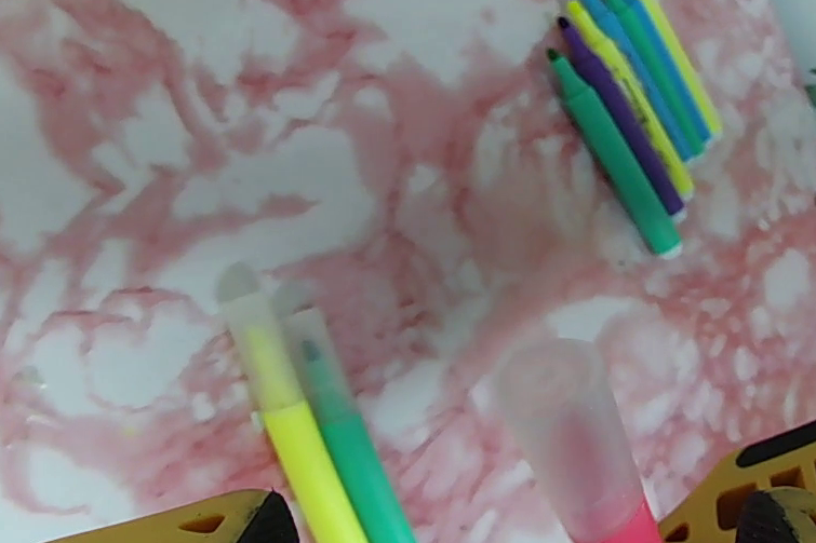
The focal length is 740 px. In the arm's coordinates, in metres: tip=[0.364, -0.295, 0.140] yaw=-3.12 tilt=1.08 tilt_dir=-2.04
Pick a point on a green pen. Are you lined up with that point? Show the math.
Green pen: at (380, 532)
Where the gripper would land if lowered straight down: (168, 471)
Error right in the picture ~ 0.068 m
Error up in the picture ~ -0.014 m
Picture right, in the arm's axes = (cos(yaw), sin(yaw)) = (cos(-3.12), sin(-3.12)) = (-1.000, -0.022)
Picture up, in the arm's axes = (-sin(yaw), cos(yaw)) = (0.022, -1.000)
Move = error right * picture right + error up * picture up = 0.068 * (-1.000, -0.022) + (-0.014) * (0.022, -1.000) = (-0.068, 0.013) m
New position = tip + move = (0.364, -0.295) + (-0.068, 0.013) = (0.296, -0.282) m
Distance to move = sqrt((-0.068)**2 + 0.013**2) = 0.069 m
Lined up (within 0.02 m)? 0.069 >= 0.02, so no
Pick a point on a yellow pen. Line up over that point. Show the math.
Yellow pen: at (325, 508)
Where the gripper would land if lowered straight down: (168, 471)
Error right in the picture ~ 0.048 m
Error up in the picture ~ -0.007 m
Picture right, in the arm's axes = (cos(yaw), sin(yaw)) = (cos(-3.12), sin(-3.12)) = (-1.000, -0.022)
Picture up, in the arm's axes = (-sin(yaw), cos(yaw)) = (0.022, -1.000)
Move = error right * picture right + error up * picture up = 0.048 * (-1.000, -0.022) + (-0.007) * (0.022, -1.000) = (-0.048, 0.006) m
New position = tip + move = (0.364, -0.295) + (-0.048, 0.006) = (0.316, -0.289) m
Distance to move = sqrt((-0.048)**2 + 0.006**2) = 0.048 m
Lined up before moving (within 0.02 m)? 0.048 >= 0.02, so no
